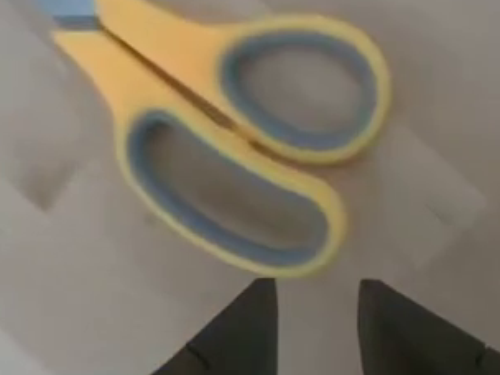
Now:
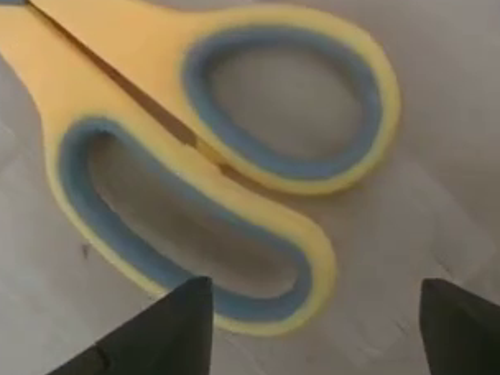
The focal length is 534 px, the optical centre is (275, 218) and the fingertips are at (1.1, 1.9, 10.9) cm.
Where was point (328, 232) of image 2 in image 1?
[339, 192]
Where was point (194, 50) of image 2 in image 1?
[228, 54]
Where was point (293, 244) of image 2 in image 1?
[312, 202]
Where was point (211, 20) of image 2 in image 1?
[241, 31]
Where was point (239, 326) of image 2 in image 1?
[270, 270]
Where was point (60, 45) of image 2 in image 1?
[125, 58]
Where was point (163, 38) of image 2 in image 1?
[204, 47]
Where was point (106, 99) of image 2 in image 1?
[161, 97]
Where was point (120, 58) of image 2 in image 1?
[171, 65]
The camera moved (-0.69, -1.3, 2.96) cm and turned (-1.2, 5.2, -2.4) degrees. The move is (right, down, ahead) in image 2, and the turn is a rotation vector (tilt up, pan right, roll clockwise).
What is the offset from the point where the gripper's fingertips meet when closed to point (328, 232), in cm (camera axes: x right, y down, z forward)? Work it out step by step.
Match in image 1: (339, 192)
Lens distortion: small
Without the rotation = (339, 192) rotated by (1.2, -5.2, 2.4) degrees = (292, 183)
Shift in y = 183 - 232 = -49 px
Pixels from centre = 183 - 218 = -35 px
Depth = (focal length * move down - pixels from centre * move ahead) / shift = (534 * (-1.3) - (-35) * 2.96) / (-49) = (-694.2 - (-103.6)) / (-49) = -590.6 / (-49) = 12.1 cm
Right of the camera = (x - centre x) * depth / focal length = (328 - 275) * 12.1 / 534 = 1.2 cm
Down from the camera = (y - centre y) * depth / focal length = (232 - 218) * 12.1 / 534 = 0.3 cm
Offset = (right, down, depth) - fingertips = (1.2, 0.3, 12.1) - (1.1, 1.9, 10.9) = (0.1, -1.6, 1.2) cm
Between the fingers? no
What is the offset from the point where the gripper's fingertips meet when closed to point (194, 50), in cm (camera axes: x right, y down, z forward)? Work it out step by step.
Match in image 1: (228, 54)
Lens distortion: small
Without the rotation = (228, 54) rotated by (1.2, -5.2, 2.4) degrees = (185, 37)
Shift in y = 37 - 50 = -13 px
Pixels from centre = 37 - 218 = -181 px
Depth = (focal length * move down - pixels from centre * move ahead) / shift = (534 * (-1.3) - (-181) * 2.96) / (-13) = (-694.2 - (-535.76)) / (-13) = -158.44 / (-13) = 12.2 cm
Right of the camera = (x - centre x) * depth / focal length = (194 - 275) * 12.2 / 534 = -1.9 cm
Down from the camera = (y - centre y) * depth / focal length = (50 - 218) * 12.2 / 534 = -3.8 cm
Offset = (right, down, depth) - fingertips = (-1.9, -3.8, 12.2) - (1.1, 1.9, 10.9) = (-3.0, -5.7, 1.3) cm
Between the fingers? no
